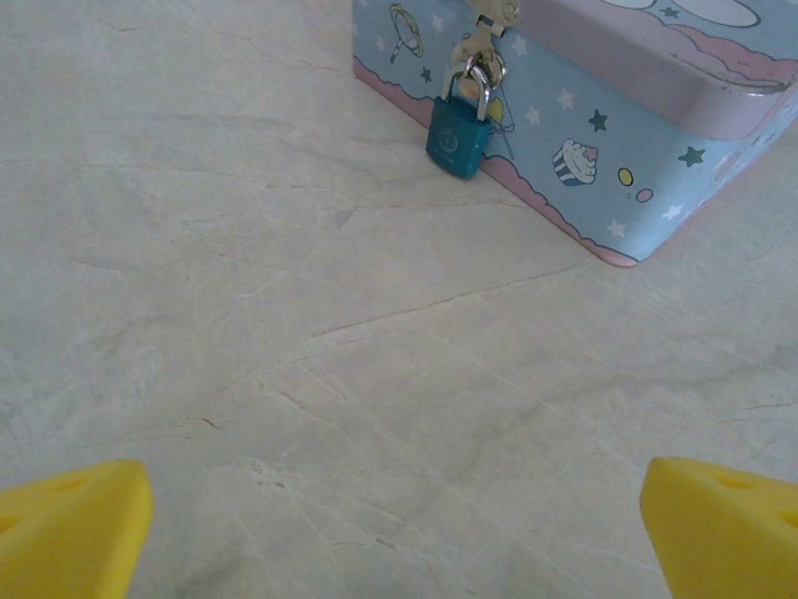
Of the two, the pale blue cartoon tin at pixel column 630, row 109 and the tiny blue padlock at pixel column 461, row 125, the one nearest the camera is the pale blue cartoon tin.
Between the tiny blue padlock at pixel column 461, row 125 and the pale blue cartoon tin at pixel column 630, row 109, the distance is 0.06 meters.
